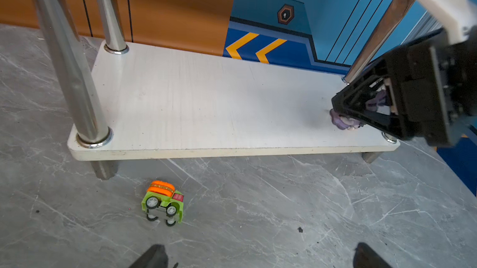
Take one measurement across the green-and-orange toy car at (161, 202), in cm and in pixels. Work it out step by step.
Real span ≈ 4.4 cm
Edge pixels: (144, 197), (182, 208)
Span in pixels = √((182 − 144)² + (208 − 197)²) = 40 px
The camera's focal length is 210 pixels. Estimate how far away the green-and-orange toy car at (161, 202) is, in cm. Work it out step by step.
Depth = focal length × real span ÷ span in pixels = 210 × 4.4 ÷ 40 = 23.1 cm
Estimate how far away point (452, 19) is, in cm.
13.3
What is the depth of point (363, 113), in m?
0.203
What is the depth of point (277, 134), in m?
0.313
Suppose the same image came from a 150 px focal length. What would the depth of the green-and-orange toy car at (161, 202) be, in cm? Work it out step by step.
Depth = focal length × real span ÷ span in pixels = 150 × 4.4 ÷ 40 = 16.5 cm
